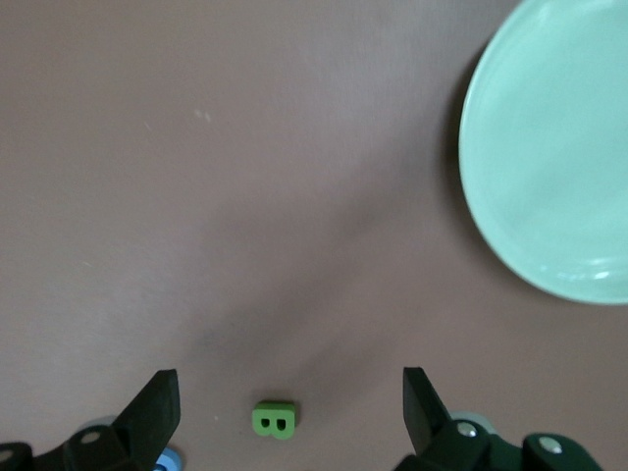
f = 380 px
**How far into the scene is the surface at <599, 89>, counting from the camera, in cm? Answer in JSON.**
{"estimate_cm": 23.1}

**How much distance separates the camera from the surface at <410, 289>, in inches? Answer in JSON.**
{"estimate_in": 10.3}

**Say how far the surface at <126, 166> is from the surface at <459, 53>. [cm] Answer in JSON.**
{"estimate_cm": 22.6}

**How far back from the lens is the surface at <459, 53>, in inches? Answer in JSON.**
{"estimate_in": 9.1}

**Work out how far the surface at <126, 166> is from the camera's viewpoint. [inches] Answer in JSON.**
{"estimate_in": 9.9}

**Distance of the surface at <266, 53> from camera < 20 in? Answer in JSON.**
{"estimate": true}

